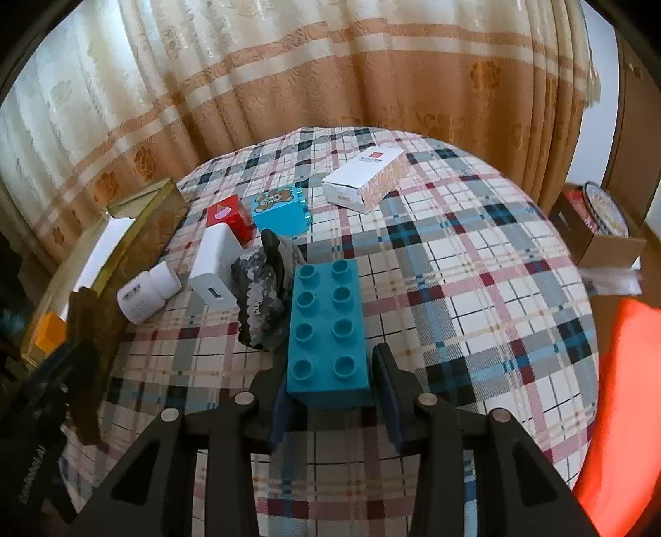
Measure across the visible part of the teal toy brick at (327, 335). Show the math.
Real span ≈ 3.0 cm
Opposite edges: (289, 340), (363, 331)
Span in the image = √((363 − 289)² + (340 − 331)²) = 75 px
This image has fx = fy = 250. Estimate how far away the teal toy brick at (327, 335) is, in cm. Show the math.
Distance from the camera = focal length × real span / span in the image = 250 × 3.0 / 75 = 10.0 cm
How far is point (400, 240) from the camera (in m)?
0.172
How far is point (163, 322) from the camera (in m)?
0.176
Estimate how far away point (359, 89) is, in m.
0.361
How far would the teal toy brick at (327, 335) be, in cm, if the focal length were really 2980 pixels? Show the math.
Distance from the camera = focal length × real span / span in the image = 2980 × 3.0 / 75 = 119.2 cm
